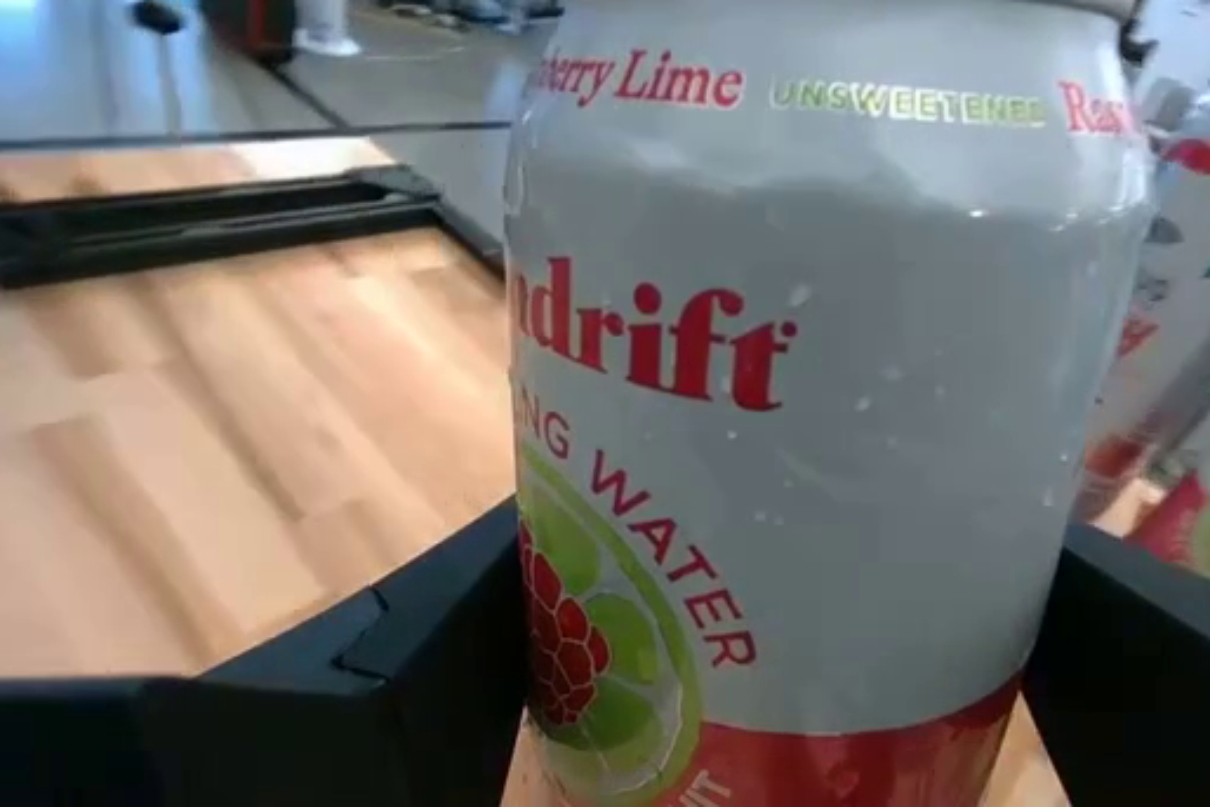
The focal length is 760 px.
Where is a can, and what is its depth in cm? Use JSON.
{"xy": [832, 163], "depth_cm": 5.6}
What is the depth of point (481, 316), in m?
0.59
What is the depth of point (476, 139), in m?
2.94
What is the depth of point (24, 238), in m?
0.48
